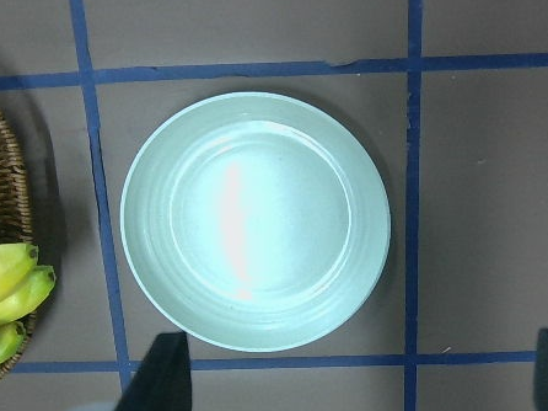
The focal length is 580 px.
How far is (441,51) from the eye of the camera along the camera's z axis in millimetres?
403

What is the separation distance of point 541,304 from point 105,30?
0.39 metres

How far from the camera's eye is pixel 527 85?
15.86 inches

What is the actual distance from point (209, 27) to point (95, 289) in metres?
0.23

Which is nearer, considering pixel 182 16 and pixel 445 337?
pixel 182 16

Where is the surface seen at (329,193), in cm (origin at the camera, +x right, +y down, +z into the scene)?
(4.2, -0.9, 42.9)

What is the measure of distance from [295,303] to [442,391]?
0.15 m

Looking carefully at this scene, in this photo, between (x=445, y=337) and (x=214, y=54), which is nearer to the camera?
(x=214, y=54)

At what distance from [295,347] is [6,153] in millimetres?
262

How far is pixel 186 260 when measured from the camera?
0.45 meters

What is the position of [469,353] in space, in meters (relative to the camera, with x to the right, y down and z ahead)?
(0.161, 0.122, 0.461)

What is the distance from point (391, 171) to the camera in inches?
16.87

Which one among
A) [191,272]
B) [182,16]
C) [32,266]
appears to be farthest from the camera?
[191,272]

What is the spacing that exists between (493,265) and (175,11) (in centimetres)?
30.5

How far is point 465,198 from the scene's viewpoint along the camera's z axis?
428 mm

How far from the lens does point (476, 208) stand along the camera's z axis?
0.43 metres

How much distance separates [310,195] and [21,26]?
240mm

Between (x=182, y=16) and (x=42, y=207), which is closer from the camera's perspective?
(x=182, y=16)

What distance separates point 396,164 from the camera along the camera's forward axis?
0.43m

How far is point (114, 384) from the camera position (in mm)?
498

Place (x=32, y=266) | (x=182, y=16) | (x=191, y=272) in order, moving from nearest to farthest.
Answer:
(x=32, y=266) < (x=182, y=16) < (x=191, y=272)

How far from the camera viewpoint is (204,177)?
435 mm

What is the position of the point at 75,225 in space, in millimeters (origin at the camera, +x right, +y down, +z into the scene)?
(-154, 16, 463)
